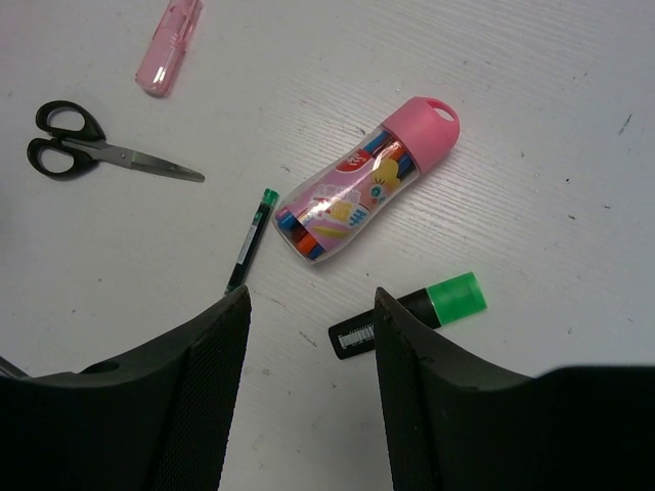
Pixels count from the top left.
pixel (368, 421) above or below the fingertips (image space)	Below.
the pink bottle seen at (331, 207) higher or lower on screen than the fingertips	Higher.
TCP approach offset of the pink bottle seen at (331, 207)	9.6 centimeters.
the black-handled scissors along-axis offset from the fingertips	19.3 centimeters.
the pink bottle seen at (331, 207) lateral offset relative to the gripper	Right 0.8 centimeters.
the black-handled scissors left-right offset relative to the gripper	Left 19.6 centimeters.
